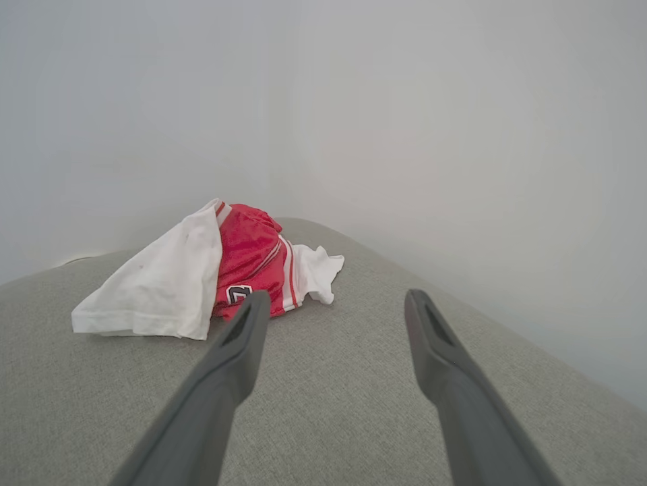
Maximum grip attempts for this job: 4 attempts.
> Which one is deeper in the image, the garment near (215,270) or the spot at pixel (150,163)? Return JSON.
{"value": "spot at pixel (150,163)"}
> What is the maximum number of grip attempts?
4 attempts
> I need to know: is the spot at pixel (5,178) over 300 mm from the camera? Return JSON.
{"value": true}
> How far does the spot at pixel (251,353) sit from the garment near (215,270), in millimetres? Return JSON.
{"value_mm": 230}
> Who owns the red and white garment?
I can't tell from the photo who owns it.
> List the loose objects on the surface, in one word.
Garment
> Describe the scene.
A crumpled red and white piece of clothing lies on a grey surface near pale walls. Two dark gripper fingers reach in from the bottom of the view, with nothing between them.
